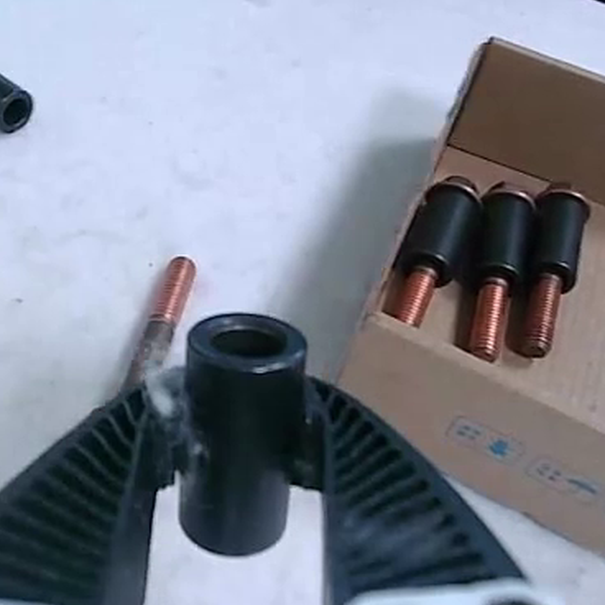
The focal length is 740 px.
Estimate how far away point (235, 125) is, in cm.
28.3
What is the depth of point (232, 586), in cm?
18.6
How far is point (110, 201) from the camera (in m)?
0.26
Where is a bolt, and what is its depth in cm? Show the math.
Pixel: (563, 207)
Edge pixels: (532, 268), (576, 273)
Apparent span = sqrt((576 - 532)^2 + (273 - 268)^2) = 44 px
Physical span ≈ 1.4 cm
Distance = focal length * physical span / apparent span = 740 * 1.4 / 44 = 23.5 cm
